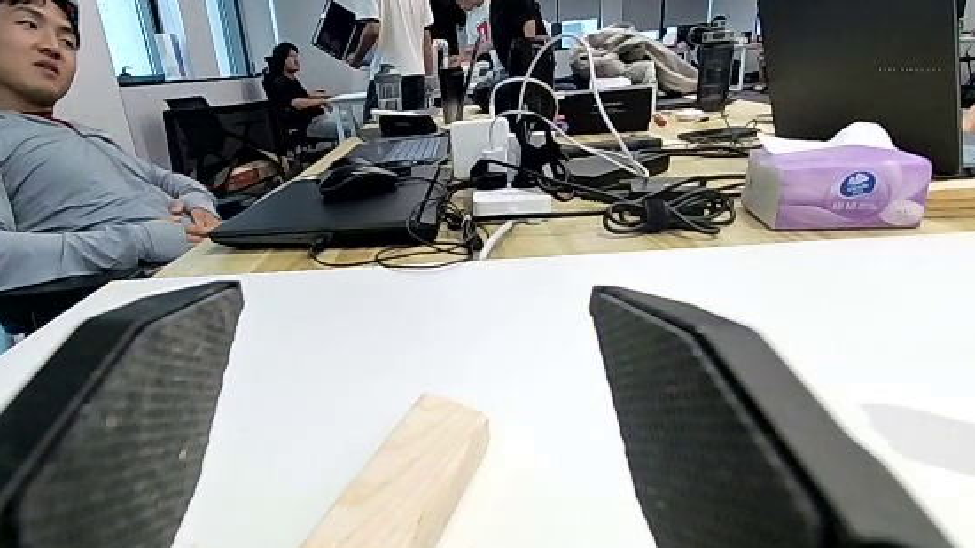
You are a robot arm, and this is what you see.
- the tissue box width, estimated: 7.7 centimeters.
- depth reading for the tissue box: 49.5 centimeters.
